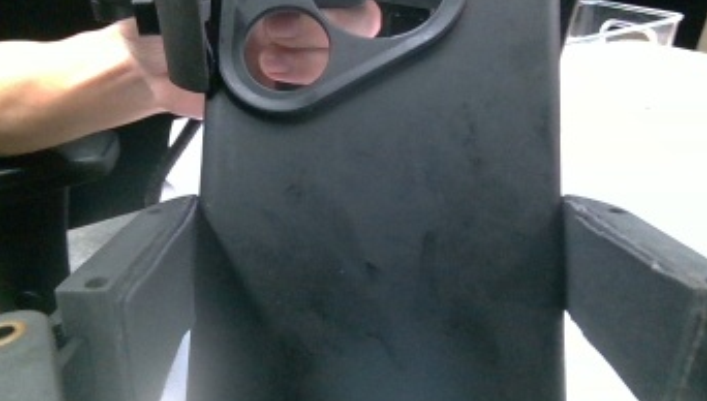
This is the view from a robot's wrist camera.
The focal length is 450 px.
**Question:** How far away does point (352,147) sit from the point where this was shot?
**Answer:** 9.0 cm

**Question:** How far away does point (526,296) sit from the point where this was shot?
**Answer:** 8.8 cm

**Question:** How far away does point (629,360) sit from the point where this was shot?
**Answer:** 7.5 cm

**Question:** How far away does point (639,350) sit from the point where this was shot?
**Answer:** 7.3 cm

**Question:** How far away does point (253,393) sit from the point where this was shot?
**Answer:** 8.8 cm

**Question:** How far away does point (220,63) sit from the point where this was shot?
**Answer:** 11.0 cm

